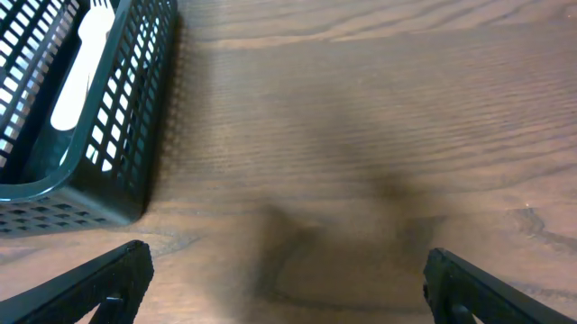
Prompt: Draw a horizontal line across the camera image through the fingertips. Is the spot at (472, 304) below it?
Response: Yes.

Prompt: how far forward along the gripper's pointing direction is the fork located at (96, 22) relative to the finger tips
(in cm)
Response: Approx. 26.9 centimeters.

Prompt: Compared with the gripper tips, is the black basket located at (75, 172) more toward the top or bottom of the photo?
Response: The black basket located at (75, 172) is closer to the top edge than the gripper tips.

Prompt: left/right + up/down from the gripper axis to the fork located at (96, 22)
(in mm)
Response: Move 203 millimeters left and 77 millimeters up.

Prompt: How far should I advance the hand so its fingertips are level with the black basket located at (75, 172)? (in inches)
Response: It's 2.0 inches.

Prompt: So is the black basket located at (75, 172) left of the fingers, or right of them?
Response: That's left.

